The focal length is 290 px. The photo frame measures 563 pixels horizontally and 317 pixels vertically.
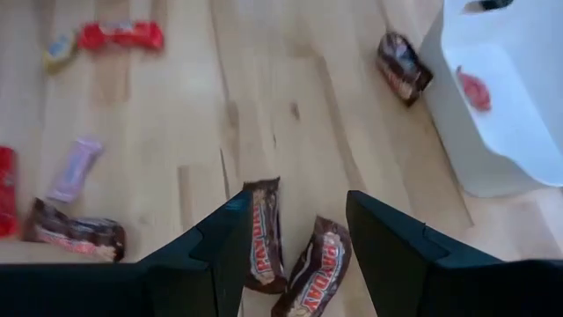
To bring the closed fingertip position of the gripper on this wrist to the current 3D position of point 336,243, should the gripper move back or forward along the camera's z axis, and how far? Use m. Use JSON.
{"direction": "forward", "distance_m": 0.129}

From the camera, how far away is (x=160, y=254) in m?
0.06

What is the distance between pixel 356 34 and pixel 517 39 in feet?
0.60

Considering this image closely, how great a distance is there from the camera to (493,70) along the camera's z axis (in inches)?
13.12

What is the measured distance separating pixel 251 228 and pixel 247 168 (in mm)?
190

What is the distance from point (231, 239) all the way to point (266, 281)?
0.18 meters

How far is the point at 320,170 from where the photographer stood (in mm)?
285

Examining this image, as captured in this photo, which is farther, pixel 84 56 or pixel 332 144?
pixel 84 56

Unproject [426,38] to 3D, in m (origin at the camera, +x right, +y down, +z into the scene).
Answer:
(0.152, -0.127, 0.297)

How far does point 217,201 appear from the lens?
270 mm

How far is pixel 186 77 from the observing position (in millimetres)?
313

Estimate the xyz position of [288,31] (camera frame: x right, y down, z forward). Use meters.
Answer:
(0.010, -0.154, 0.341)

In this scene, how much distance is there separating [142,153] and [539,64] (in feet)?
1.42

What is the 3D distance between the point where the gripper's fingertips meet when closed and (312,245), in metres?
0.14

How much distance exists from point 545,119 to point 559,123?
1.3 cm

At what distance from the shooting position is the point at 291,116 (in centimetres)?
30.3

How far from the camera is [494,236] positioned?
272mm

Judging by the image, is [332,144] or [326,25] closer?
[332,144]

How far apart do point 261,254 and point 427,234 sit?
181 millimetres

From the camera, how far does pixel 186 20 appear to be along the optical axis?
339 mm

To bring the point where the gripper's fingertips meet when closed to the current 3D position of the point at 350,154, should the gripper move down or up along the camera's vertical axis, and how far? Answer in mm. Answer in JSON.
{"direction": "up", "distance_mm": 24}

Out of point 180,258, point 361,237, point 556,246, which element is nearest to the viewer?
point 180,258

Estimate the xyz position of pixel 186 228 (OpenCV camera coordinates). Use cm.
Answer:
(-8.7, 6.3, 26.0)

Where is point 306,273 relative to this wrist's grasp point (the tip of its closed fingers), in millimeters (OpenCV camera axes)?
(10, 74, 124)

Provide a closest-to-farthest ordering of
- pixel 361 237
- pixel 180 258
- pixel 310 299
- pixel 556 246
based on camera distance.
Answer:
pixel 180 258, pixel 361 237, pixel 310 299, pixel 556 246

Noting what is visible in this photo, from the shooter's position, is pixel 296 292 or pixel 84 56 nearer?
pixel 296 292

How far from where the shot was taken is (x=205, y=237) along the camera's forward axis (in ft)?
0.22
